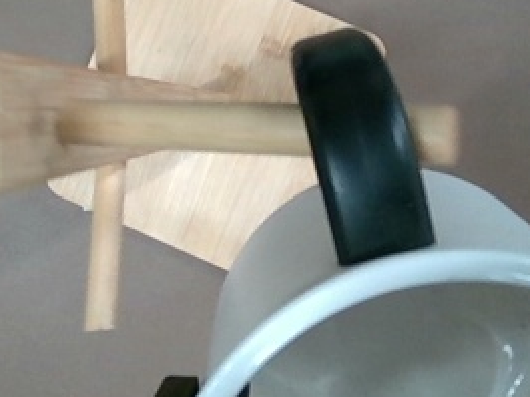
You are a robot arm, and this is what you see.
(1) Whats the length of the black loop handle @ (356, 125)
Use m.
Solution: That's around 0.035 meters.
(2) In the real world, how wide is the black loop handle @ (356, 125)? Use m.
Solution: roughly 0.015 meters
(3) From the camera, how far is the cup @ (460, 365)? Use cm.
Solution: 19.6 centimeters from the camera.
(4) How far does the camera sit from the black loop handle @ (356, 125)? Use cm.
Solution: It's roughly 11.5 centimeters from the lens.
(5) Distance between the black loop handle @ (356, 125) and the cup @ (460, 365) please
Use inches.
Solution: Roughly 4.2 inches.
